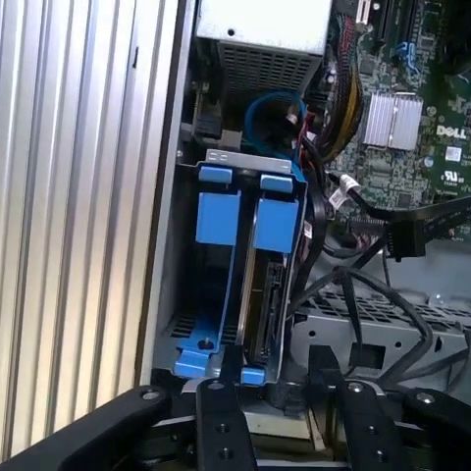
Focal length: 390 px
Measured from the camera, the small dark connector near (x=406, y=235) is 14 cm away.
